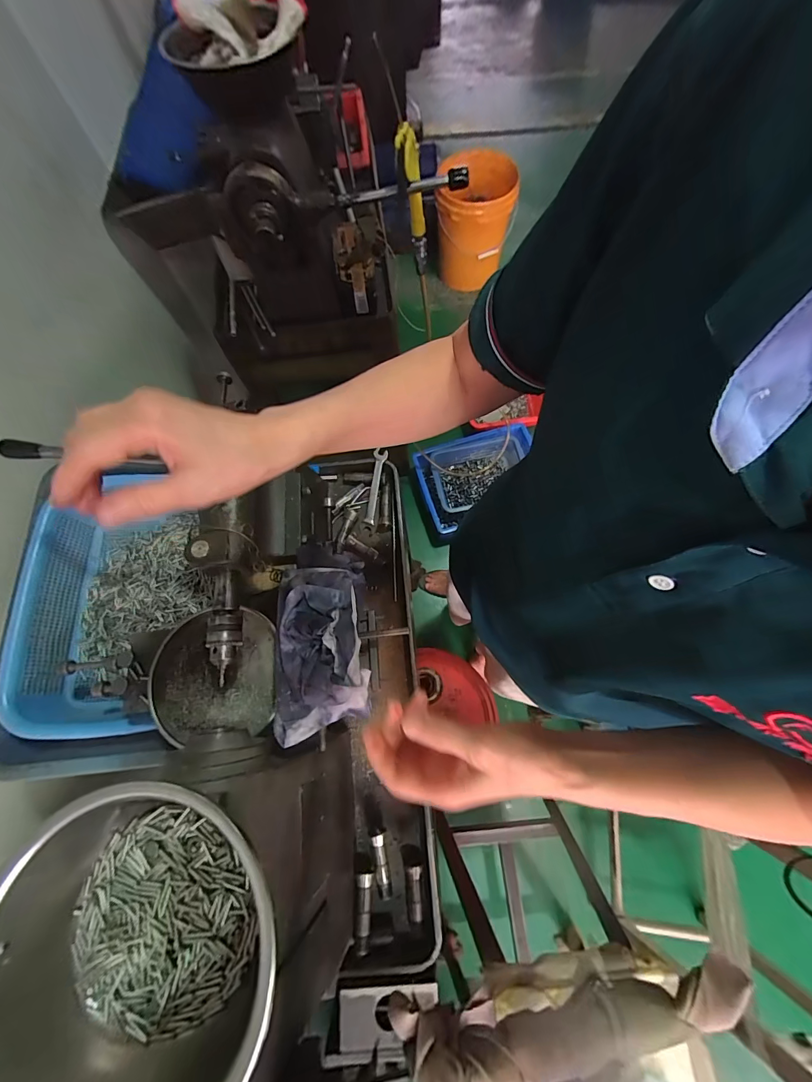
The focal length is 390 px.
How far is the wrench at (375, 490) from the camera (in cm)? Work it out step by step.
Opposite edges: (381, 450), (369, 528)
True size parallel to the image plane ~ 13.5 cm
Size in pixels = sqrt((381 - 369)**2 + (528 - 450)**2) = 79 px
Distance from the camera = focal length * true size / size in pixels = 390 * 13.5 / 79 = 66.6 cm
